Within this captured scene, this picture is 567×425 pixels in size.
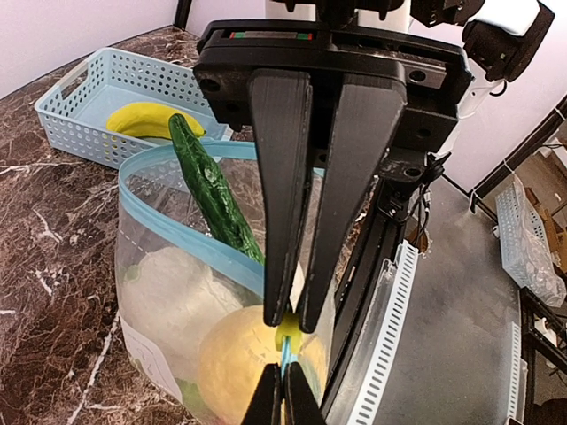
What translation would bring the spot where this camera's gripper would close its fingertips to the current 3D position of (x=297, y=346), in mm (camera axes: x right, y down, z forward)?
(5, -10, 2)

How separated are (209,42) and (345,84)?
0.168 feet

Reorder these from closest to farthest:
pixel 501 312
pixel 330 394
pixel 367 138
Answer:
pixel 367 138
pixel 330 394
pixel 501 312

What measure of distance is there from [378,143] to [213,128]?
19.18 inches

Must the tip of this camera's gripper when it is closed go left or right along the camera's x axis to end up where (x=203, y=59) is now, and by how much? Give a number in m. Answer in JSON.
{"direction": "left", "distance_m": 0.027}

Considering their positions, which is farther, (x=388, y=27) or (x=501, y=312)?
(x=501, y=312)

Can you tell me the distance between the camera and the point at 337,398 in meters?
0.329

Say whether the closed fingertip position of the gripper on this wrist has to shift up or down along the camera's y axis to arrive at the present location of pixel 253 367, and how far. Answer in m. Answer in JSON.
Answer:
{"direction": "down", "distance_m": 0.019}

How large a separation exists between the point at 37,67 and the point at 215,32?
25.38 inches

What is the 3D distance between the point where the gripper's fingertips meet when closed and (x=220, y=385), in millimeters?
66

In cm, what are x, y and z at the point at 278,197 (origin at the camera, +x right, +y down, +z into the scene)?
(0.1, -0.5, 8.7)

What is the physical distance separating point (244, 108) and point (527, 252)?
68.9 cm

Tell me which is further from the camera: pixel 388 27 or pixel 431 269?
pixel 431 269

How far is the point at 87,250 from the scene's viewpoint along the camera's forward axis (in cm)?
33.0

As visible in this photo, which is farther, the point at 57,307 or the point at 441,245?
the point at 441,245

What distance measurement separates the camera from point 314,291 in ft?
0.285

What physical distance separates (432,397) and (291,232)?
46.1cm

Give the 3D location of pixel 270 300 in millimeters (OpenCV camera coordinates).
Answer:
(-2, 26, 89)

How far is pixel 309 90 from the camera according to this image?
0.087 m

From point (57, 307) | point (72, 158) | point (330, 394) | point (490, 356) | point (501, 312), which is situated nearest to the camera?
point (57, 307)

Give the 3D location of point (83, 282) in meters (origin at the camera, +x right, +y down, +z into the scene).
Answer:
(-0.229, 0.082, 0.306)

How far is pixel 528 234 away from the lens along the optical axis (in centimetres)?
52.2

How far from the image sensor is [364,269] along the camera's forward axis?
0.464 meters

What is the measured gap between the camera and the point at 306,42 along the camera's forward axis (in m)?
0.089

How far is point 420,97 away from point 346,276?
37.5cm

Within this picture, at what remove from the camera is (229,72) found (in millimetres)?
94

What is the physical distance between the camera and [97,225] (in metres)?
0.353
